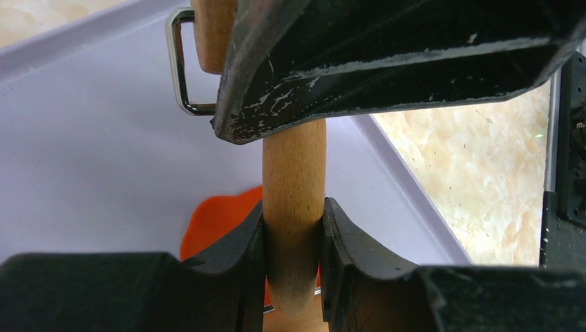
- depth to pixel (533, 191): 28.8 cm
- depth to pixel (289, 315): 12.7 cm
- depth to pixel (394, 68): 7.2 cm
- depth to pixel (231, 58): 6.1 cm
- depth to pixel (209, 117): 18.0 cm
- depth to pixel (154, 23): 17.8 cm
